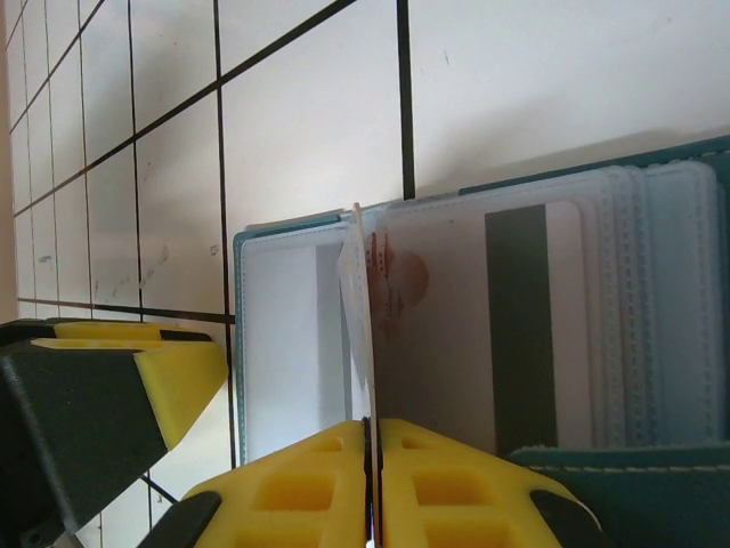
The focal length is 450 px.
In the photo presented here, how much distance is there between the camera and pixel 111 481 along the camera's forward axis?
0.458 feet

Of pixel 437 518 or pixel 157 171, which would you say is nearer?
pixel 437 518

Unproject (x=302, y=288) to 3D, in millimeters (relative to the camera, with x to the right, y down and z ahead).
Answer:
(-19, 3, 143)

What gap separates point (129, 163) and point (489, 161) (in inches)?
9.34

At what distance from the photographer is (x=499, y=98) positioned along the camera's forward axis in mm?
102

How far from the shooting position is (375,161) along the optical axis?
129mm

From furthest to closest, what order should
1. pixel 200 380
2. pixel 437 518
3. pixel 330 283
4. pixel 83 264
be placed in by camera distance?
pixel 83 264 > pixel 200 380 > pixel 330 283 > pixel 437 518

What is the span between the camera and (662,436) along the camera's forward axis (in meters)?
0.077

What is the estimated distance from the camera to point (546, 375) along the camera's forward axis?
3.47 inches

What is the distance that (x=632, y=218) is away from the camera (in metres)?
0.078

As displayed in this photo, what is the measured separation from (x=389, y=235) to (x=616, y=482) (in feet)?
0.232

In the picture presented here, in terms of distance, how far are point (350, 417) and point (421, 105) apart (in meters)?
0.087

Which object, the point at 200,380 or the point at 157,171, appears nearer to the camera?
the point at 200,380

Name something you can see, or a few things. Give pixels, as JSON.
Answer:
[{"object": "thin pocket page", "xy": [358, 300]}]

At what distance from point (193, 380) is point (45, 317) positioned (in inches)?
15.09

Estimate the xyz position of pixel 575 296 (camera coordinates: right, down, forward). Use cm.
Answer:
(4.0, 0.3, 8.4)

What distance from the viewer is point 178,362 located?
15.8cm

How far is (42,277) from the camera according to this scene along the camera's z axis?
1.452 feet
